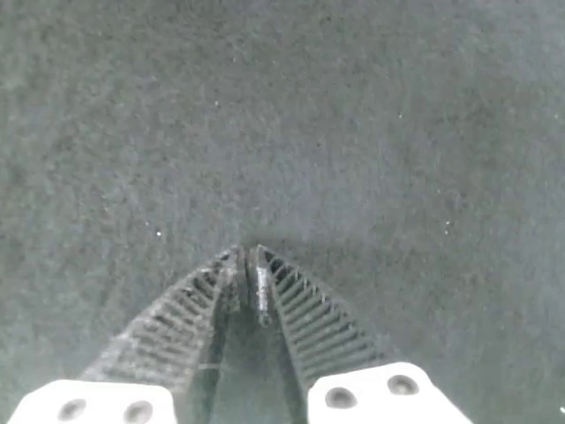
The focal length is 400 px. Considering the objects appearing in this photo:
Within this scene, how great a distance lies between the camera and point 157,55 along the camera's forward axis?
12.5cm

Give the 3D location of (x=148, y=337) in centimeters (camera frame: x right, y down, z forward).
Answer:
(-3.0, 3.1, 9.5)

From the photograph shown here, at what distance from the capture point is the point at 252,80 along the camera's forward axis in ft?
0.425

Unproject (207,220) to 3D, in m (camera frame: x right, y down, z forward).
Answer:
(-0.022, 0.004, 0.127)

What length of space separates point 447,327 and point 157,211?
10.5 cm

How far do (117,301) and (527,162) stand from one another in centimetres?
14.6

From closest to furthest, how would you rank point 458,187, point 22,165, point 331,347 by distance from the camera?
1. point 331,347
2. point 22,165
3. point 458,187

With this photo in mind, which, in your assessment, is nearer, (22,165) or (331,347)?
(331,347)

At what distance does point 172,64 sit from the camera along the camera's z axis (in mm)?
126

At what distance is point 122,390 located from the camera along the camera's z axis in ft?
0.259

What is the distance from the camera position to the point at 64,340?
12.2 cm

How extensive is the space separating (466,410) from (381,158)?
9.5cm

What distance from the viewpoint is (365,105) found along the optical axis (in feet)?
0.444

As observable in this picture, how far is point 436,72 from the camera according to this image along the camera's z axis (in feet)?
0.457

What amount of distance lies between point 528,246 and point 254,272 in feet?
0.322

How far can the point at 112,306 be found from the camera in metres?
0.122

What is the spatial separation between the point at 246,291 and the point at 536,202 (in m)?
0.107

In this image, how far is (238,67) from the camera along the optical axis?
12.9 cm

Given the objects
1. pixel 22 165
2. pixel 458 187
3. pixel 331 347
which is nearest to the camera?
pixel 331 347

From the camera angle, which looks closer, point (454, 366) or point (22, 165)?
point (22, 165)

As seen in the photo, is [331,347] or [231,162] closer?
[331,347]

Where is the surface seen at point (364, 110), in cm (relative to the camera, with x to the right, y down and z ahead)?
(2.9, -3.2, 13.5)

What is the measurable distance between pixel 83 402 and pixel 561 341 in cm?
15.6
